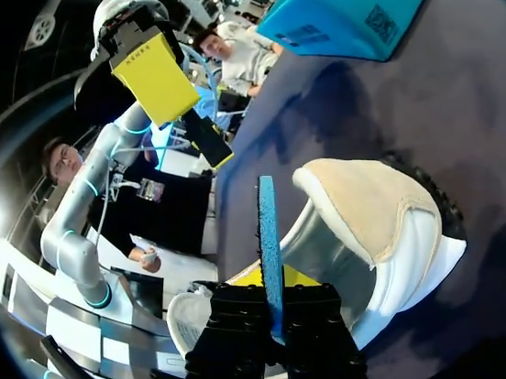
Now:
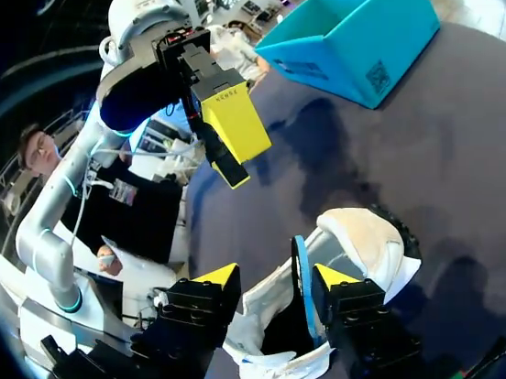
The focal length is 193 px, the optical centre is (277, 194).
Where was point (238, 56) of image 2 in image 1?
[253, 46]
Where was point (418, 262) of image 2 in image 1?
[462, 244]
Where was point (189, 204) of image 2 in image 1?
[217, 195]
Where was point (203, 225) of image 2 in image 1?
[230, 214]
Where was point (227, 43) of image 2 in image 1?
[240, 35]
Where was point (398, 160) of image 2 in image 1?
[424, 112]
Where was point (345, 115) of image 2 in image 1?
[359, 75]
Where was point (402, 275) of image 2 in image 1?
[440, 264]
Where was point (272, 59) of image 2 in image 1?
[274, 34]
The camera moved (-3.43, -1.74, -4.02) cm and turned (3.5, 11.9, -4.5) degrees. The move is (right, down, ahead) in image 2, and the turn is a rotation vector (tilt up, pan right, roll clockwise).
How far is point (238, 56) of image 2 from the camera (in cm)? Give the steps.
In image 1: (253, 46)
Lens distortion: too large to triangulate
Depth ≈ 116.9 cm
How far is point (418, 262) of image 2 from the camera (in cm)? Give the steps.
In image 1: (462, 244)
Lens distortion: too large to triangulate
Depth ≈ 14.0 cm
